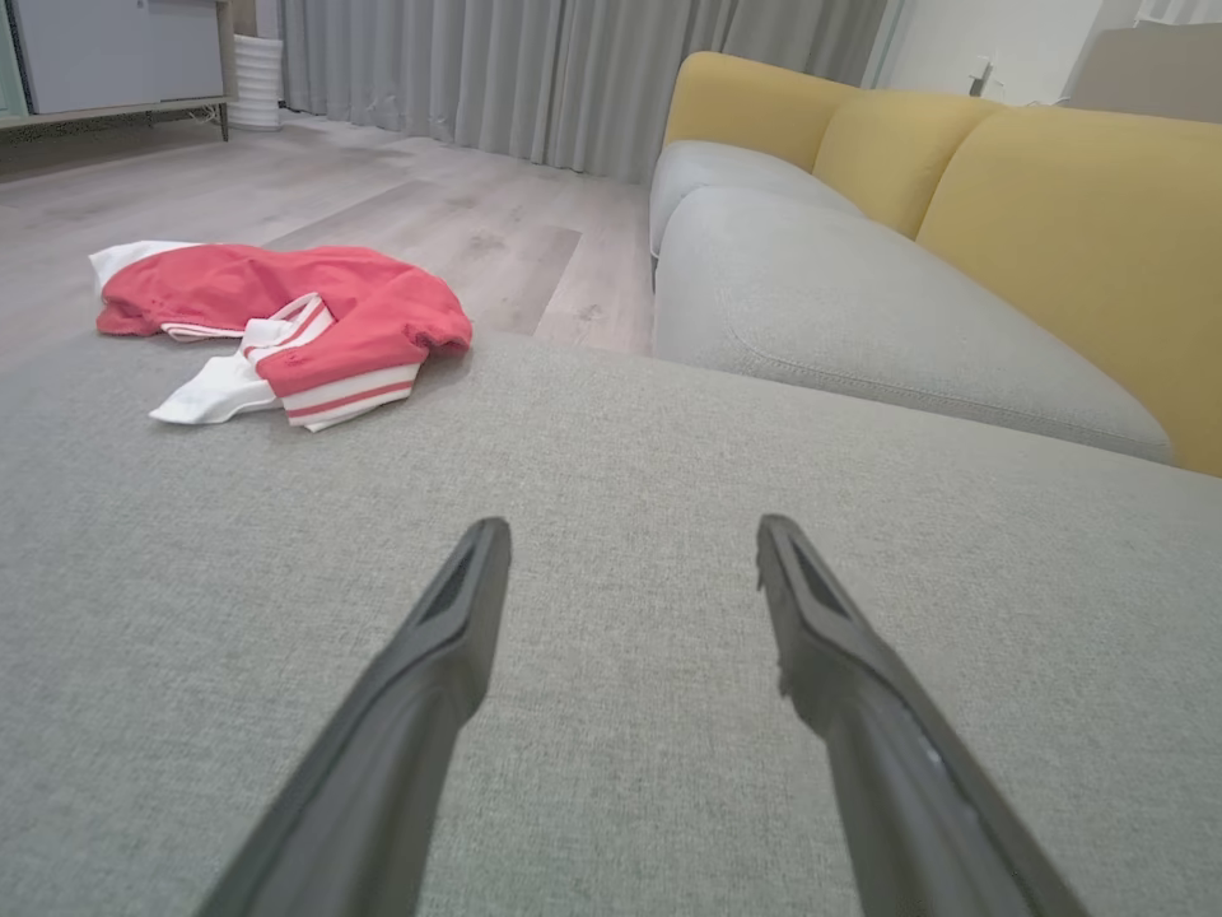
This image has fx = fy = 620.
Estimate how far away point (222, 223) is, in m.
1.619
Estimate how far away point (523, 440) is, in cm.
31.2
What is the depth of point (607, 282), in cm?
184.0
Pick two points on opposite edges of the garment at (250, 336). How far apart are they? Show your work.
Real size ≈ 22.0 cm
Endpoints: (101, 332), (469, 342)
Apparent size = √((469 − 101)² + (342 − 332)²) = 368 px
